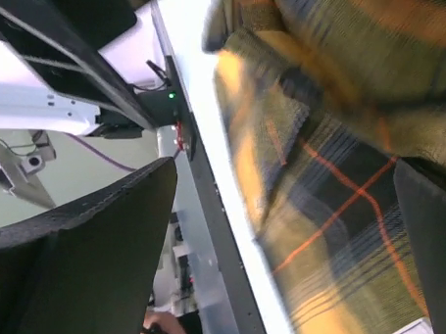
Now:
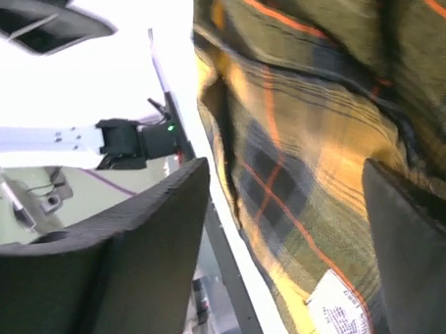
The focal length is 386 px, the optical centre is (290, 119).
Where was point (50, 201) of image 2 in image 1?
[31, 161]
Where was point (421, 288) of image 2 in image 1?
on the gripper
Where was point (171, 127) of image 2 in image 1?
[172, 95]
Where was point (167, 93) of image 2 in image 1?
[168, 57]
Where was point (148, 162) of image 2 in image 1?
[144, 132]
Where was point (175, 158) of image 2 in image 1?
[174, 128]
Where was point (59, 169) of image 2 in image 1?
[43, 131]
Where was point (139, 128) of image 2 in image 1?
[136, 92]
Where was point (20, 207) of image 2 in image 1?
out of view
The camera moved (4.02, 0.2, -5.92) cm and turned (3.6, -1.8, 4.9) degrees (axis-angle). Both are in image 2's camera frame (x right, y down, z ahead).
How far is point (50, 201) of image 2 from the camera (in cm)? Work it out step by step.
Same point in image 1: (31, 161)
Lens distortion: too large to triangulate
Depth by eye ≈ 108.4 cm
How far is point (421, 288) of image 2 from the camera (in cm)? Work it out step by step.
Same point in image 1: it moves with the camera, so can't triangulate
Depth by eye ≈ 8.6 cm
